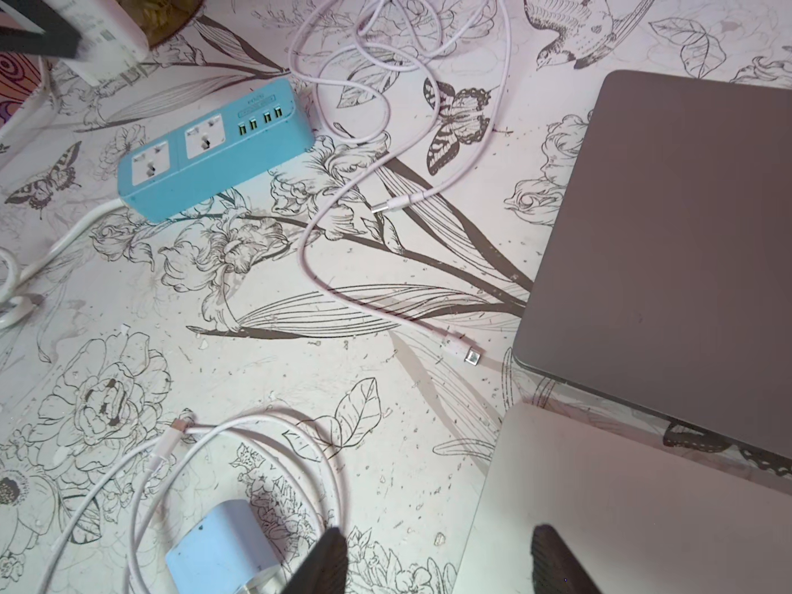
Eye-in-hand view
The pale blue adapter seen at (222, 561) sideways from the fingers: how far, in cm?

11.0 centimeters left.

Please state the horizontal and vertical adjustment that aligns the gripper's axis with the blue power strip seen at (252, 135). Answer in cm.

14.7 centimeters left, 8.4 centimeters up.

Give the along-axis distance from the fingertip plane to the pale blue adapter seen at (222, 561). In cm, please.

6.2 centimeters.

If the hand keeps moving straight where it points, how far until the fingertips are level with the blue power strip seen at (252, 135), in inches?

10.5 inches.

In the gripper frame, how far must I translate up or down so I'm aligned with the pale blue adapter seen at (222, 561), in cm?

9.6 centimeters down.

